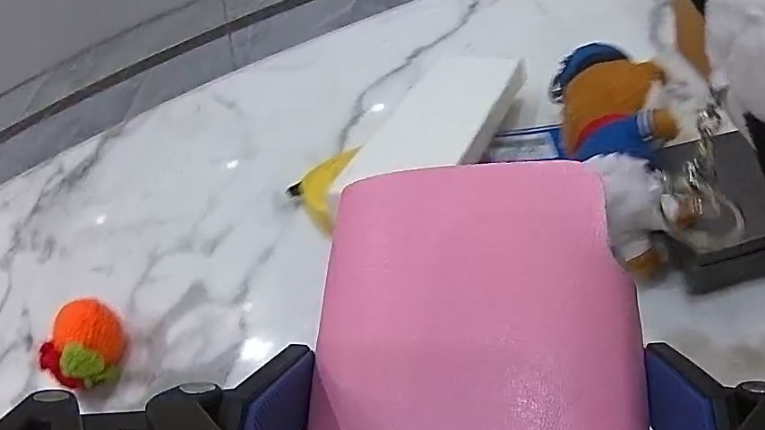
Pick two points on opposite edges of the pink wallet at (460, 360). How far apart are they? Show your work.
True size ≈ 6.7 cm
Edges: (316, 365), (643, 354)
Size in the image = √((643 - 316)² + (365 - 354)²) = 327 px
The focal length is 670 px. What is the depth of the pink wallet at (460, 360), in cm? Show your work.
Distance = focal length × true size / size in the image = 670 × 6.7 / 327 = 13.7 cm
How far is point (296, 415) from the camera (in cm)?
12.3
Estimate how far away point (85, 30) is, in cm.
140.0
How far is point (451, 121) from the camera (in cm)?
34.4
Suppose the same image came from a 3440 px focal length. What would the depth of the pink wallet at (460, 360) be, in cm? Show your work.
Distance = focal length × true size / size in the image = 3440 × 6.7 / 327 = 70.5 cm
